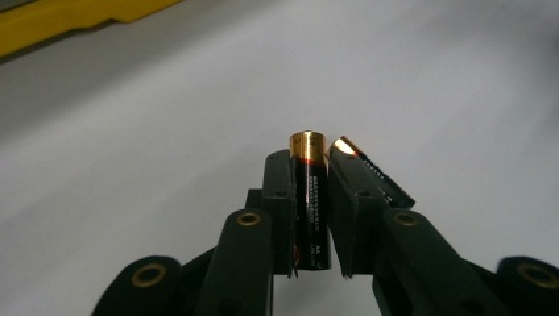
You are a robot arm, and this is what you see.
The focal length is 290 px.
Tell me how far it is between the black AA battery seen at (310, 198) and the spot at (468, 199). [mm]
108 mm.
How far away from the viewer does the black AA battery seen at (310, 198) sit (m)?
0.097 m.
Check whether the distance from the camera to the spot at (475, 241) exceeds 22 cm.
No.
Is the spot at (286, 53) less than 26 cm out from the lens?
Yes.
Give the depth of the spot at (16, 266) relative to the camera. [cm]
12.3 cm.
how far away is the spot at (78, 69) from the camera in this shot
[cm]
17.4 cm.
